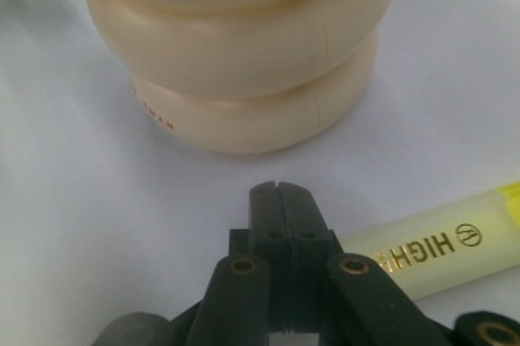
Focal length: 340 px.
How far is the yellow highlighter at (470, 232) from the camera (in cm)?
10.3
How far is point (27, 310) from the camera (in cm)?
12.7
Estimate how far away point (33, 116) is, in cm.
16.9
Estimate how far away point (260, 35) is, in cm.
8.8
